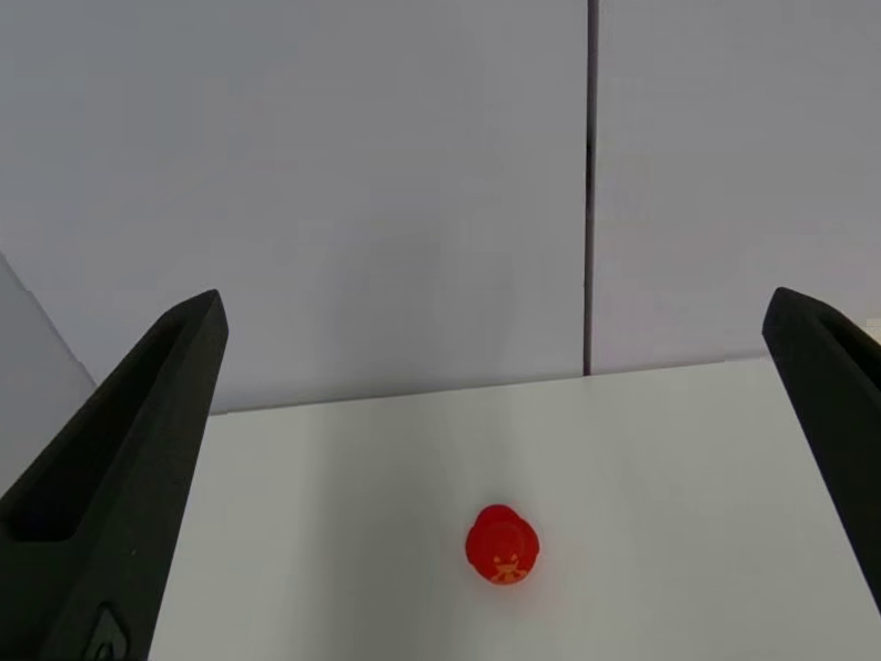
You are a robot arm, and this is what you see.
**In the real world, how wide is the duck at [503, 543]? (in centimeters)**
~4.7 centimeters.

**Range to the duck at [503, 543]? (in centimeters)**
~44.2 centimeters.

